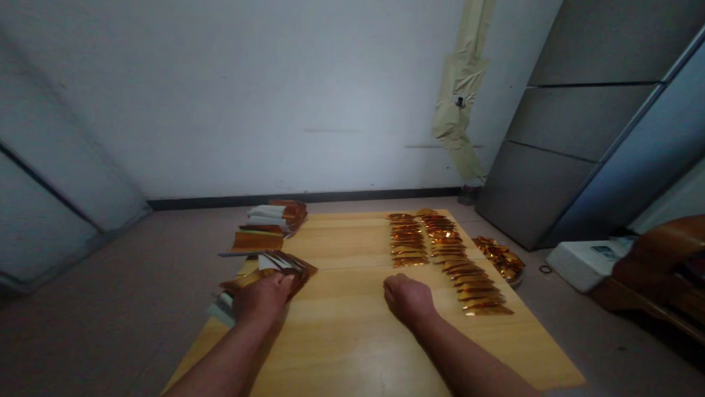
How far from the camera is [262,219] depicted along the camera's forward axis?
25.09 inches

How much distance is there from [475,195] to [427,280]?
148.3 centimetres

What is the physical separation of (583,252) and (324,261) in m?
1.237

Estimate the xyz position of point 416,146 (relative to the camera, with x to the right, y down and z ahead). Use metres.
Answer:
(0.471, -0.507, 1.587)

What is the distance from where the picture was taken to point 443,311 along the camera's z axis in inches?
15.35

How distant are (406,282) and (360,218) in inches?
14.18

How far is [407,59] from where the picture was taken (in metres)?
1.290

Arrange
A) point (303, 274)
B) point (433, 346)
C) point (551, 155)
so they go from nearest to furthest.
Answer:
point (433, 346) < point (303, 274) < point (551, 155)

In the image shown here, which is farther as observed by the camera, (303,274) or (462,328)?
(303,274)

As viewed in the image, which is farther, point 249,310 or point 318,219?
point 318,219

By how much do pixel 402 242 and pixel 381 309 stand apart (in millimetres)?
233

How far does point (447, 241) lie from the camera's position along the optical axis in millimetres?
574

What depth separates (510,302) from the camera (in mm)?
389

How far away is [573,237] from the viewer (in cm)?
113.6

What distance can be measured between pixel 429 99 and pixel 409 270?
143.4cm

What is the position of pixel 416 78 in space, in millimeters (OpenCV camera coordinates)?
(389, -962, 1332)

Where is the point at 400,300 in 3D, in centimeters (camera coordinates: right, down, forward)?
(8.7, 24.5, 38.1)

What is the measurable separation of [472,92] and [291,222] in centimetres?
155.9

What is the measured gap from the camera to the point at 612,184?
2.850ft

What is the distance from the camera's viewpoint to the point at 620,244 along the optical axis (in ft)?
3.150

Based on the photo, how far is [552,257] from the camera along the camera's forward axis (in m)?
0.967

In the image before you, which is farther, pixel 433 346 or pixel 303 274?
pixel 303 274

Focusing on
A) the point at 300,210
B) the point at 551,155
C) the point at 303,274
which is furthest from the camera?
the point at 551,155
